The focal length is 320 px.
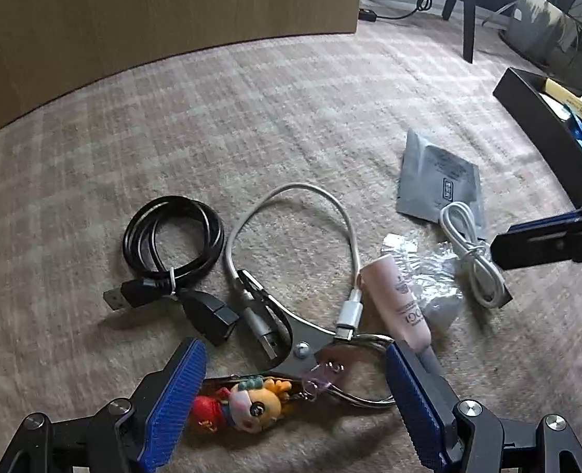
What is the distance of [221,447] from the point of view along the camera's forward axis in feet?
0.428

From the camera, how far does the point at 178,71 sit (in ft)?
0.851

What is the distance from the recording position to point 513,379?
0.524ft

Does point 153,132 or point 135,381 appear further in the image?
point 153,132

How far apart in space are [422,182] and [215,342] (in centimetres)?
17.5

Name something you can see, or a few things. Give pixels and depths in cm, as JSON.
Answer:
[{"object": "black container", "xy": [534, 100], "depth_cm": 26.7}, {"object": "doll keychain", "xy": [242, 407], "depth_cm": 12.4}]

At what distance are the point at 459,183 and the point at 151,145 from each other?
0.765 ft

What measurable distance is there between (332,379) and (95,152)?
0.224 m

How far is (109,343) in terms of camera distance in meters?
0.147

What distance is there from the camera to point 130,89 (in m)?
0.244

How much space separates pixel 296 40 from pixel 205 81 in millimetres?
124

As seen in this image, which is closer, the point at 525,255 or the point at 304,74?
the point at 525,255

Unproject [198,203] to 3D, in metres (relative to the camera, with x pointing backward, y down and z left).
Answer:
(-0.185, -0.020, 0.055)

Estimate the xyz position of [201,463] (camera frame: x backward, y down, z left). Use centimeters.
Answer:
(-12.5, 11.2, 4.5)

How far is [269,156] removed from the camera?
0.716 feet

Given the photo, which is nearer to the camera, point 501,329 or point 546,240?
point 546,240

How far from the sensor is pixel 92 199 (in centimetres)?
18.8

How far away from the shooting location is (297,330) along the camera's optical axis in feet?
0.493
